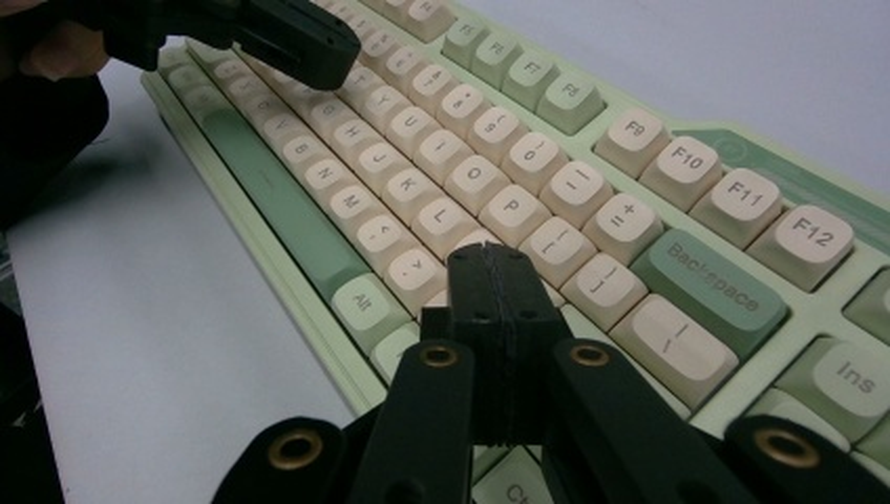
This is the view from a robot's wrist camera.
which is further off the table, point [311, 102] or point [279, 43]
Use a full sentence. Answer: Of point [311, 102] and point [279, 43], point [279, 43] is higher.
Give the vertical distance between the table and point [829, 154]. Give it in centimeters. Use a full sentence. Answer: Relative to the table, the height of point [829, 154] is 0.0 centimetres.
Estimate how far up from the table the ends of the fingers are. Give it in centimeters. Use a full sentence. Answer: The tool tip's height over the table is 5.1 centimetres.
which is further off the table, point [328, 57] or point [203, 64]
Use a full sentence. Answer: The one that's higher is point [328, 57].
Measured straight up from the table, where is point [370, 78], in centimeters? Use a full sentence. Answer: Relative to the table, the height of point [370, 78] is 3.1 centimetres.
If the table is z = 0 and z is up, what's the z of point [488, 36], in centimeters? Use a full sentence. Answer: Relative to the table, the height of point [488, 36] is 3.7 centimetres.
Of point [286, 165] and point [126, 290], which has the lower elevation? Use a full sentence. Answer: Of point [286, 165] and point [126, 290], point [126, 290] is lower.
